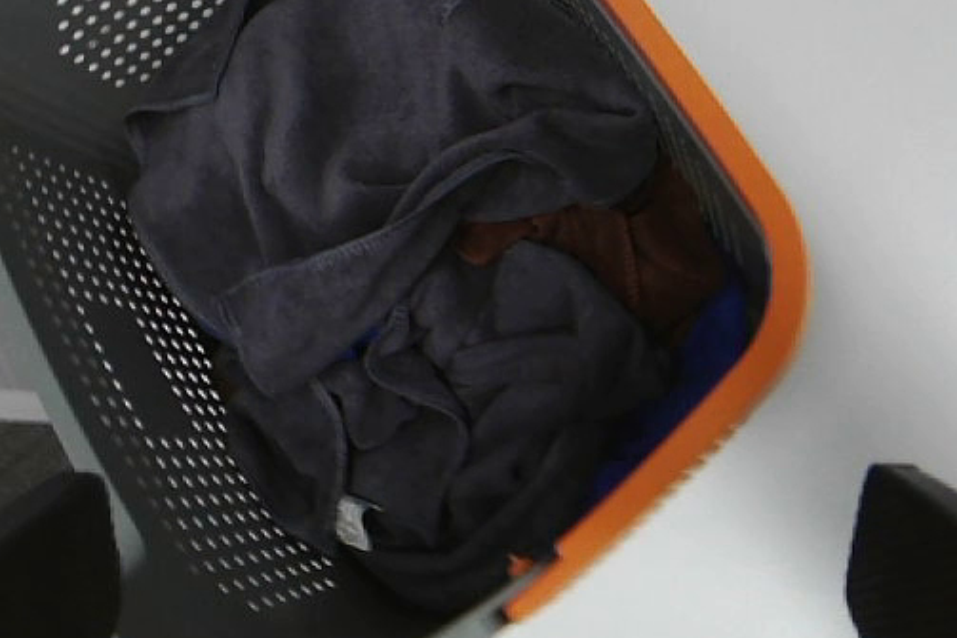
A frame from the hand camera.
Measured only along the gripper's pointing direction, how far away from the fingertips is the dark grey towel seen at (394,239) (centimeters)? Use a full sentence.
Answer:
The fingertips would draw level with the dark grey towel seen at (394,239) after a forward move of 25.3 cm.
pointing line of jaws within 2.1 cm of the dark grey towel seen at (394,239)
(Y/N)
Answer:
N
